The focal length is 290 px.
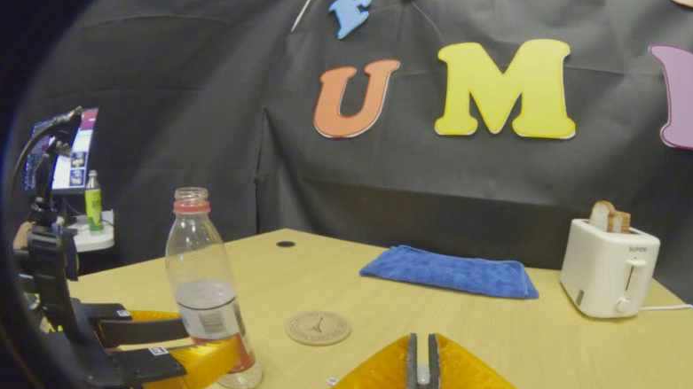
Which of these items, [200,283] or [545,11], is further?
[545,11]

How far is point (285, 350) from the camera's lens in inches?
11.94

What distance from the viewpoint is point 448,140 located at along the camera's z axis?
2.199 feet

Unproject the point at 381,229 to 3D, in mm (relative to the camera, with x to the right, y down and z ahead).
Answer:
(99, 111, 786)

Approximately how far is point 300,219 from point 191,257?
817 millimetres

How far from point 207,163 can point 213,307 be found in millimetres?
966

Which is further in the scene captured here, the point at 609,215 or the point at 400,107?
the point at 400,107

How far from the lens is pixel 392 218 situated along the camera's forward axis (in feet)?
2.502

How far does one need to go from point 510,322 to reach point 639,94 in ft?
2.007

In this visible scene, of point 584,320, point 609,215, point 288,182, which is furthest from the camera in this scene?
point 288,182

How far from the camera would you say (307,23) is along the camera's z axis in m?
1.106

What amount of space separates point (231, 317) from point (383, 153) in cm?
66.6

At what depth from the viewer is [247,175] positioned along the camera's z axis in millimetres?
1108

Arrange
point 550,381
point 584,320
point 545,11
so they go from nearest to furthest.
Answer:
1. point 550,381
2. point 584,320
3. point 545,11

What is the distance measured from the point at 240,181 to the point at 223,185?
7.8cm

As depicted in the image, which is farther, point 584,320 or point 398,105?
point 398,105

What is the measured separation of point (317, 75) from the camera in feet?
3.309

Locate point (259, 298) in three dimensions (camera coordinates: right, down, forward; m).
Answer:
(-0.165, 0.199, 0.453)

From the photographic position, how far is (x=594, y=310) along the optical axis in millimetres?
273

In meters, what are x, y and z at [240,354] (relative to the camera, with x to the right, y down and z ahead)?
(-0.112, 0.160, 0.209)

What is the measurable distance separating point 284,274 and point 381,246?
32.8 centimetres

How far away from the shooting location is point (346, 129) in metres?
0.886

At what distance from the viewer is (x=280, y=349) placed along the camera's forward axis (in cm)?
30.5
